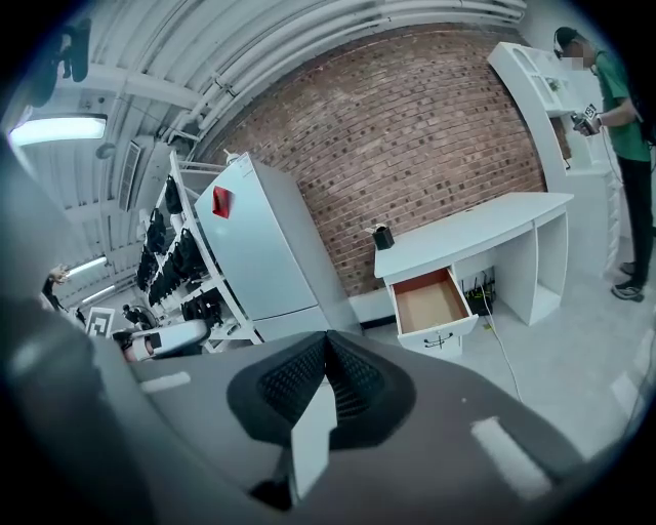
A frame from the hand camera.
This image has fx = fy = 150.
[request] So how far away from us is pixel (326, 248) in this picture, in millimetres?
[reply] 1318 mm
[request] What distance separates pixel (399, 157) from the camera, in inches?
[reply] 38.0 in
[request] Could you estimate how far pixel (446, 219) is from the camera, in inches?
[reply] 36.5 in
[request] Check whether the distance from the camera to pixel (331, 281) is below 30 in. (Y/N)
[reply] N
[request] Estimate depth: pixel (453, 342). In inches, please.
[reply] 27.0 in
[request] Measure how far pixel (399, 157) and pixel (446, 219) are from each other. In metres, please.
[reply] 0.565 m
